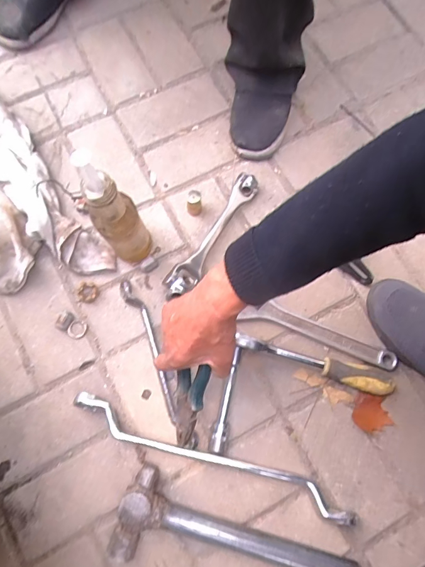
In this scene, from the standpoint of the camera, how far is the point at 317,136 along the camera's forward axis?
669 mm

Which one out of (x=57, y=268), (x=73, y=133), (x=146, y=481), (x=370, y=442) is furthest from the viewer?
(x=73, y=133)

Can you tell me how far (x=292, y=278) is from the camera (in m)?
0.342

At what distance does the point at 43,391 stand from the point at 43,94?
52.9cm

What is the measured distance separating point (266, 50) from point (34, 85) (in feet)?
1.420

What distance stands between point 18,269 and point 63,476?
1.004 feet

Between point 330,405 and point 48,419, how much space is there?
1.353 ft

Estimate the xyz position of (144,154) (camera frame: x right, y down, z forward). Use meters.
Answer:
(-0.119, -0.227, 0.663)

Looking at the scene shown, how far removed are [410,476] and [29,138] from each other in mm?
794

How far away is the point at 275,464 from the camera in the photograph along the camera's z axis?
20.90 inches

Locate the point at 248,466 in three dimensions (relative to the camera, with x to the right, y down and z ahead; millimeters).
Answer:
(49, 248, 512)

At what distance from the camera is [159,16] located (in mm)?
768

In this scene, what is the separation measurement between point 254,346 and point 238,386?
0.071 meters

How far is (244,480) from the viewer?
1.716 feet

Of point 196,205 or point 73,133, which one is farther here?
point 73,133

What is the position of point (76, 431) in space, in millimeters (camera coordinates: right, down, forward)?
(-196, 213, 542)

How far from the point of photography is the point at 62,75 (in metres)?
0.706

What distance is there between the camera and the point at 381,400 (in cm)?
55.3

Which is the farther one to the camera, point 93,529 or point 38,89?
point 38,89

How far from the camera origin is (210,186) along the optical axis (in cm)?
64.5

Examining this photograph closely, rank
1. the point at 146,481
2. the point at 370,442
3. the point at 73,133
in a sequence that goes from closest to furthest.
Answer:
the point at 146,481 < the point at 370,442 < the point at 73,133

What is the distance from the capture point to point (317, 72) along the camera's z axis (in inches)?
27.70

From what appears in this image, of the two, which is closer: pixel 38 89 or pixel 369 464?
pixel 369 464
